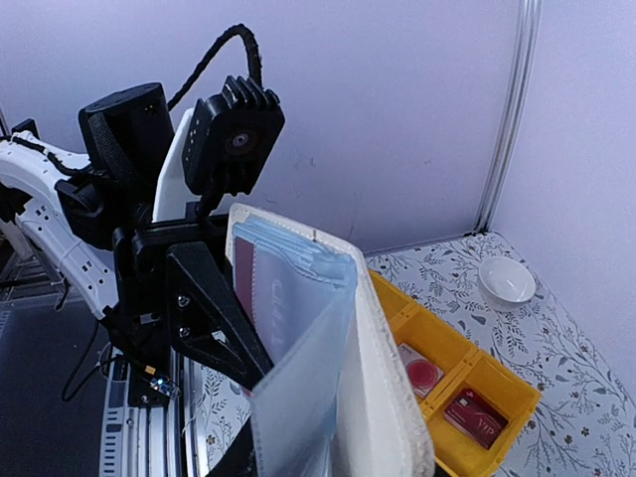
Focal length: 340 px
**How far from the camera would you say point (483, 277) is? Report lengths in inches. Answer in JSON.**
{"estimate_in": 23}

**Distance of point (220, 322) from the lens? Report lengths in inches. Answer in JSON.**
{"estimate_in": 5}

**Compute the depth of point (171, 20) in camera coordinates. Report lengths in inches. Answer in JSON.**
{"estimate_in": 16}

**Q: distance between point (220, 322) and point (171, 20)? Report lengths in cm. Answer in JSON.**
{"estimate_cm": 48}

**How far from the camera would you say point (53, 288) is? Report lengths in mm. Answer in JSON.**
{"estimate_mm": 620}

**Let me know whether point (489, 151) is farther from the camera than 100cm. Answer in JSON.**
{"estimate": false}

